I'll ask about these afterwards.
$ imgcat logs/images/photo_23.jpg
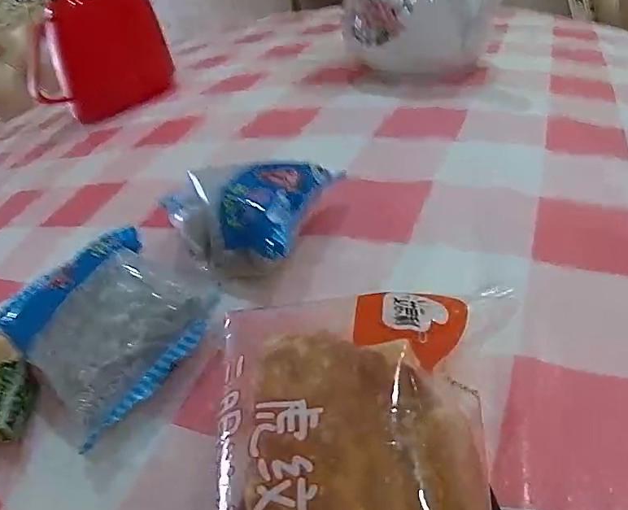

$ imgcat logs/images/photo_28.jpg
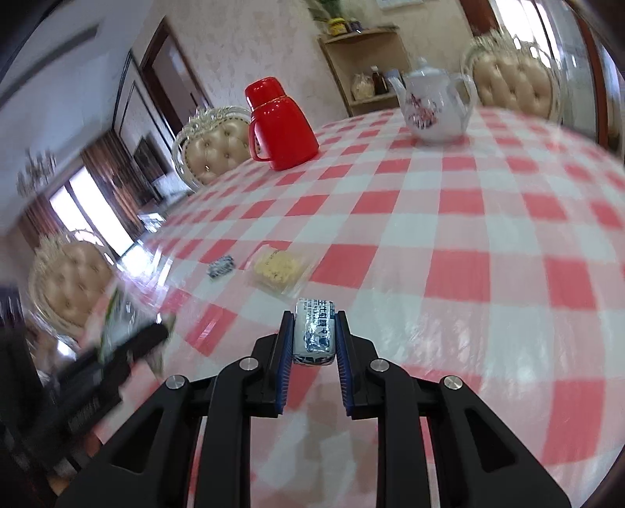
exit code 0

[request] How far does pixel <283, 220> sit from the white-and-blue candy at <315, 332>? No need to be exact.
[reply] Approximately 26 cm.
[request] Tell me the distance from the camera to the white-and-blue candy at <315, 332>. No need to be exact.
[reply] Approximately 11 cm.
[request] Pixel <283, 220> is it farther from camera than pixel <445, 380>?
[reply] Yes.
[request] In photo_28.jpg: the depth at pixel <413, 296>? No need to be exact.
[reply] Approximately 17 cm.
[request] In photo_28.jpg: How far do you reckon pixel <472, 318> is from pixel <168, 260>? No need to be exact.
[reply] Approximately 50 cm.
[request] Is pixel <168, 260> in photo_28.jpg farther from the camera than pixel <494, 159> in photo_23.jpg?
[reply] Yes.
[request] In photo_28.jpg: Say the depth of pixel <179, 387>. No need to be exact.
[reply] Approximately 6 cm.
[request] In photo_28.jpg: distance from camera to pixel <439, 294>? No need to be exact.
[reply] Approximately 17 cm.
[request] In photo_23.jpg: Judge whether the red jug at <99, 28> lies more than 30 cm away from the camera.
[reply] Yes.
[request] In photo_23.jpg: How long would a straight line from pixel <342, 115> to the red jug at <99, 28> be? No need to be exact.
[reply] Approximately 32 cm.
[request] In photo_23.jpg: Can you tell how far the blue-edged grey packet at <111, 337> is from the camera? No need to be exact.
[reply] Approximately 17 cm.
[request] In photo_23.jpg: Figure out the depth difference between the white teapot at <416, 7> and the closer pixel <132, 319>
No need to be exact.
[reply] Approximately 18 cm.
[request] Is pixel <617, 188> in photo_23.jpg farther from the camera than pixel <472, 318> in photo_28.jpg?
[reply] Yes.
